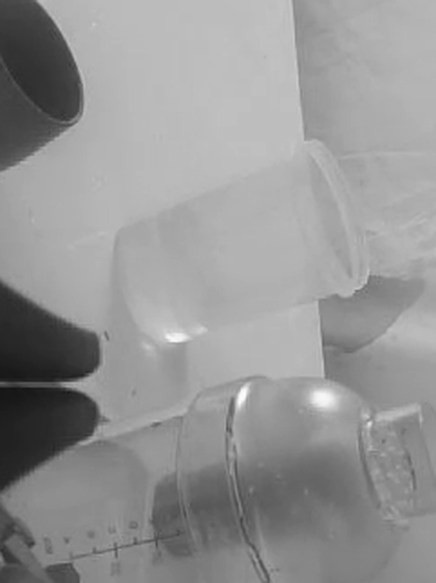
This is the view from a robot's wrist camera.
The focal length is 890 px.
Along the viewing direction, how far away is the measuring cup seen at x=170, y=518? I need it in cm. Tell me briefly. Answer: It's 29.4 cm away.
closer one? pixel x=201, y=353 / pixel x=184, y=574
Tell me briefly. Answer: Going with pixel x=184, y=574.
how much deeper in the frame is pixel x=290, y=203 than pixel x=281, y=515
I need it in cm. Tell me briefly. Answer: That's about 24.6 cm.
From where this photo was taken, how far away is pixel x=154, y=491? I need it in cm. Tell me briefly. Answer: Estimated at 30.0 cm.
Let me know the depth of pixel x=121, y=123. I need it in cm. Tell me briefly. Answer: Estimated at 66.7 cm.
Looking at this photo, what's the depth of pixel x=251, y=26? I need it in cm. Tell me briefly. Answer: I'd say 108.0 cm.
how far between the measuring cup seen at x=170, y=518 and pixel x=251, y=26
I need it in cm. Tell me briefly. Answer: It's about 87.7 cm.
